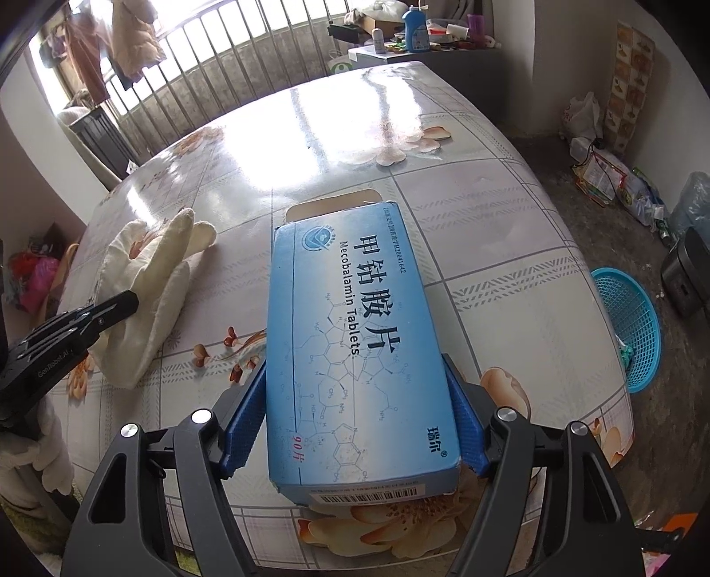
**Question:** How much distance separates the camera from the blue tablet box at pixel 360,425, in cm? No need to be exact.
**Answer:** Approx. 8 cm.

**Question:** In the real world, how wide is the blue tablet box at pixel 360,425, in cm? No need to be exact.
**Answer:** Approx. 6 cm.

